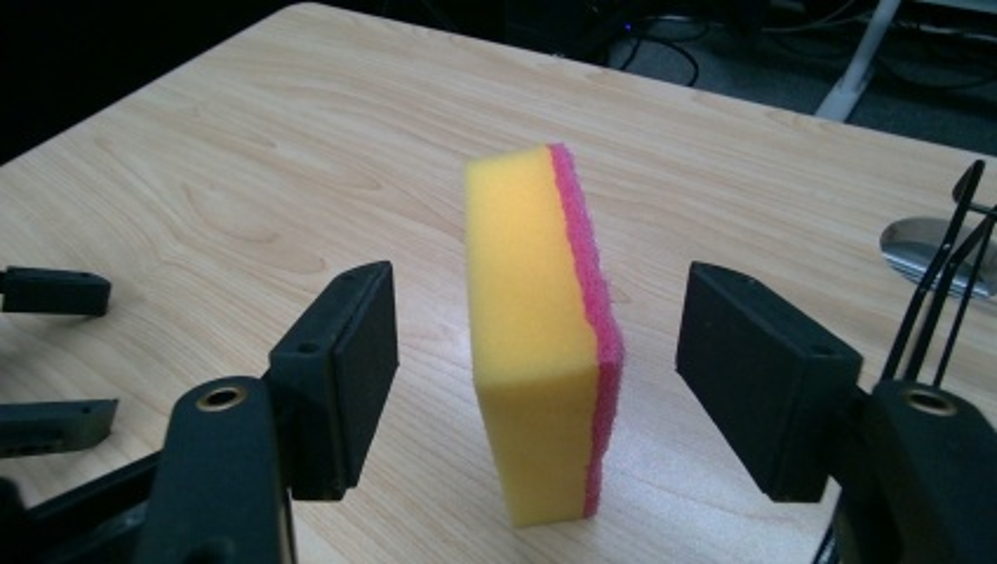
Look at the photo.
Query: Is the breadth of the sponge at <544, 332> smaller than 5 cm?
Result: Yes
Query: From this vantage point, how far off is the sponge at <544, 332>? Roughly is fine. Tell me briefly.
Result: The depth of the sponge at <544, 332> is 10 cm.
